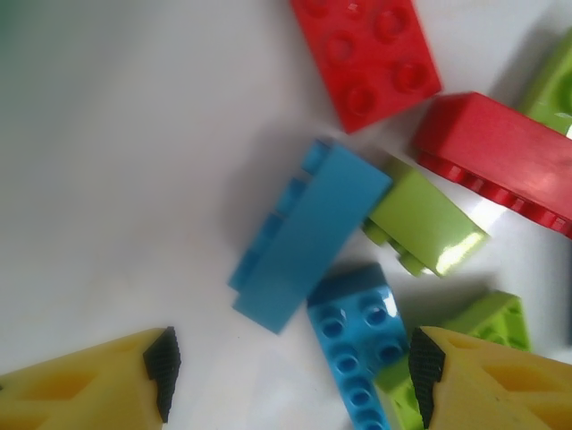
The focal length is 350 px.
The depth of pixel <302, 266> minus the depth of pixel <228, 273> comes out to -0.037 m.
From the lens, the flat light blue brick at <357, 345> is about 0.131 m away.
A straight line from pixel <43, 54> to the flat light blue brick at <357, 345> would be 0.160 m long.
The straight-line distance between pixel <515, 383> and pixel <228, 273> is 0.106 m.
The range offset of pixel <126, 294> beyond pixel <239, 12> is 0.035 m.
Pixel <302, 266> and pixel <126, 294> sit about 0.090 m from each other.
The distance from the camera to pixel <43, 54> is 0.129 m.
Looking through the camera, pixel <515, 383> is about 0.070 m away.
